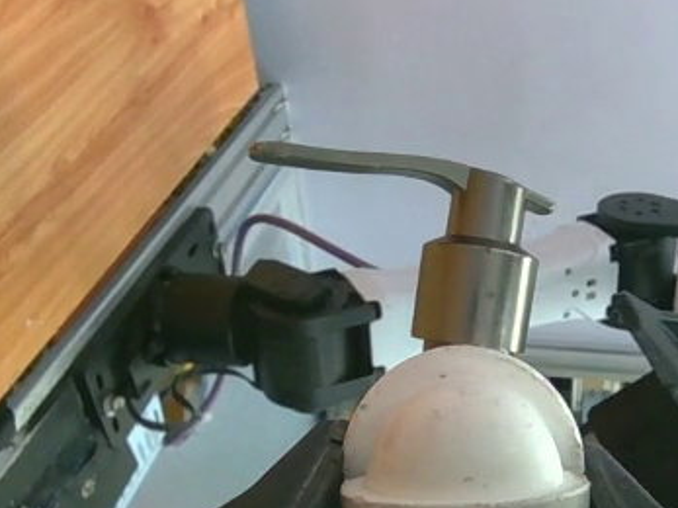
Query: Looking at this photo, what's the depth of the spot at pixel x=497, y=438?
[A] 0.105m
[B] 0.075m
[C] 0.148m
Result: A
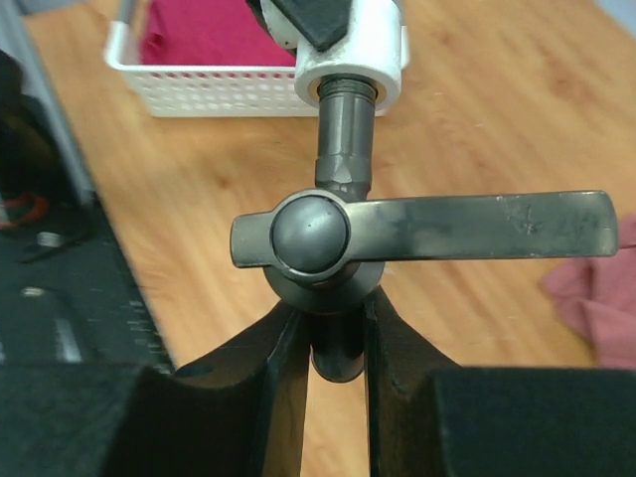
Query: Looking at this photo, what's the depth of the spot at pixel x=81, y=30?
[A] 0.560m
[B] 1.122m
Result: A
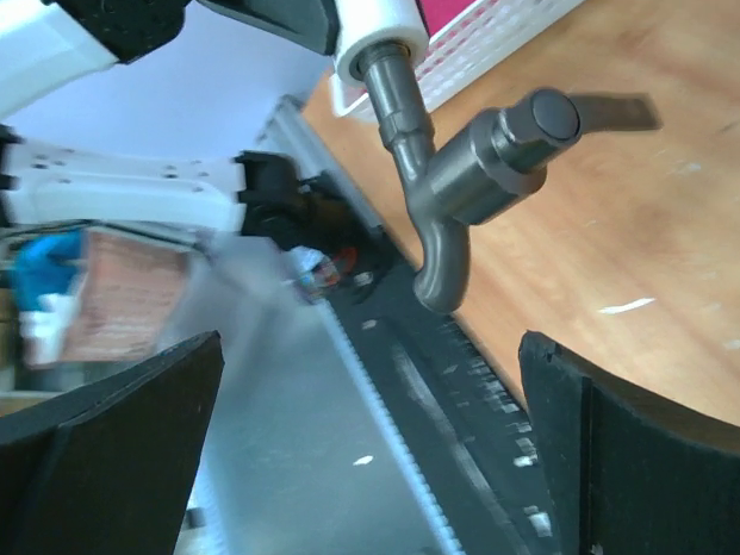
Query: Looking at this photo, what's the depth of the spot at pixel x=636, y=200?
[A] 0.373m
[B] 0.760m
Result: A
